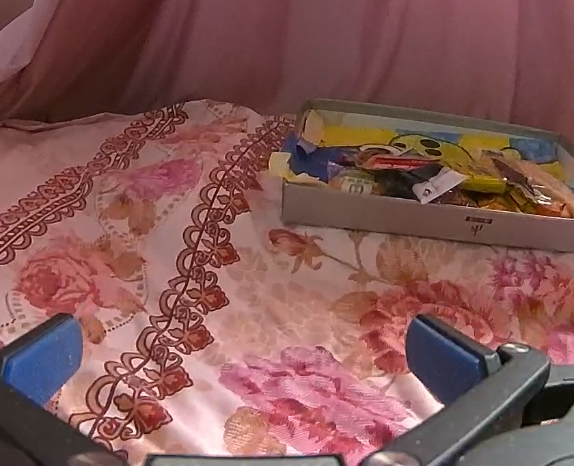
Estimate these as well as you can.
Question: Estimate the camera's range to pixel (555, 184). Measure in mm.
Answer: Somewhere near 470mm.

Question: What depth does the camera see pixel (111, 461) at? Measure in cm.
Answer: Somewhere near 6.3cm.

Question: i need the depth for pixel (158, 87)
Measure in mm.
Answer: Looks like 754mm.

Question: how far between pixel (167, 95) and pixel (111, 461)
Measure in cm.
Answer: It's about 75.0cm.

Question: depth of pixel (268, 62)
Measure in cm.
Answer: Pixel (268, 62) sits about 77.8cm away.

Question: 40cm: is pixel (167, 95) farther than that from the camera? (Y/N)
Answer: Y.

